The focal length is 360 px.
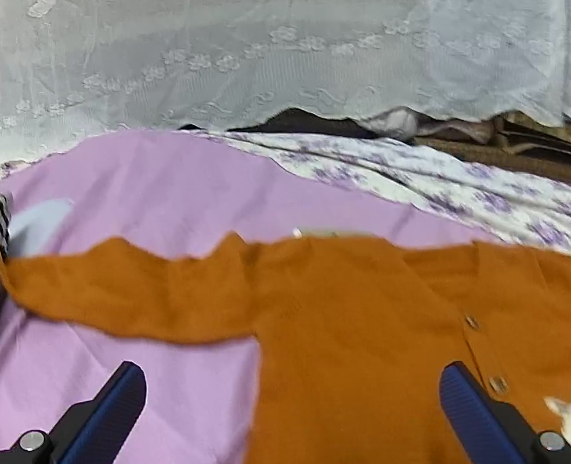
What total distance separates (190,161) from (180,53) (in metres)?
0.309

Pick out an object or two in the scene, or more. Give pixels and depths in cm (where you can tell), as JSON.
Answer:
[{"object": "cardigan", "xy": [355, 350], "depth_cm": 22.9}, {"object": "bed", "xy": [158, 210], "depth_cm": 40.3}, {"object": "lace drape", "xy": [297, 13]}]

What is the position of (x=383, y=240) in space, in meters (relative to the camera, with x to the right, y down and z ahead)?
(0.096, 0.007, 0.345)

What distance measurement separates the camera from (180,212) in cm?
40.2

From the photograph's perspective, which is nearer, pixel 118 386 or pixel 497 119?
pixel 118 386

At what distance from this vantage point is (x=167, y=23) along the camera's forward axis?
2.095ft

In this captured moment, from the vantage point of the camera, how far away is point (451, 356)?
0.217 meters

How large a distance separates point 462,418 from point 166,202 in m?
0.402

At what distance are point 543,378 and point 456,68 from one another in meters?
0.577

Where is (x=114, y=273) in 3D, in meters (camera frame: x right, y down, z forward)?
(-0.146, 0.033, 0.279)

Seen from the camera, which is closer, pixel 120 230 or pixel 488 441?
pixel 488 441

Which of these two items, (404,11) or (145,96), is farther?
(145,96)

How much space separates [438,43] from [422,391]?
61.6cm

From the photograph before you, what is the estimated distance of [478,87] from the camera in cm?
57.0

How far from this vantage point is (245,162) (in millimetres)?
532

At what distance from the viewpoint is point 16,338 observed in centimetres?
21.3

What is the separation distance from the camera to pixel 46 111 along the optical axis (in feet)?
2.336

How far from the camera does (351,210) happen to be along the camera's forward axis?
0.424 m
